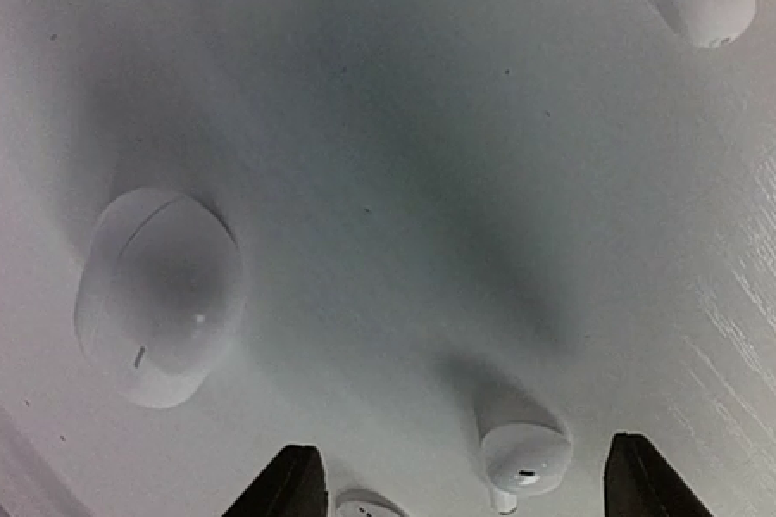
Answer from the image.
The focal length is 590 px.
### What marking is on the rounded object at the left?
A short dark dash and a thin curved line

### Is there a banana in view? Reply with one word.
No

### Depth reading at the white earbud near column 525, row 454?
0.113 m

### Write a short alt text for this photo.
Dark gripper fingertips reach in over a pale surface holding a few smooth, white rounded objects.

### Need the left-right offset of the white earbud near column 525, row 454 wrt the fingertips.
0.014 m to the right

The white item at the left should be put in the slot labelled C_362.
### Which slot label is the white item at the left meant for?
C_362

